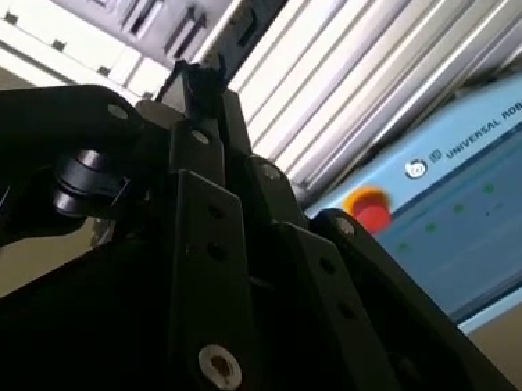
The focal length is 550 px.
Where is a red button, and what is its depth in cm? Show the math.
Location: (369, 210)
Opposite edges: (359, 197), (388, 226)
Apparent span = sqrt((388 - 359)^2 + (226 - 197)^2) = 41 px
Actual span: about 3.0 cm
Distance from the camera = focal length * actual span / apparent span = 550 * 3.0 / 41 = 40.2 cm
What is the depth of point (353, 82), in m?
0.432
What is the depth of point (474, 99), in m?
0.401
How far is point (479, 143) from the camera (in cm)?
41.7
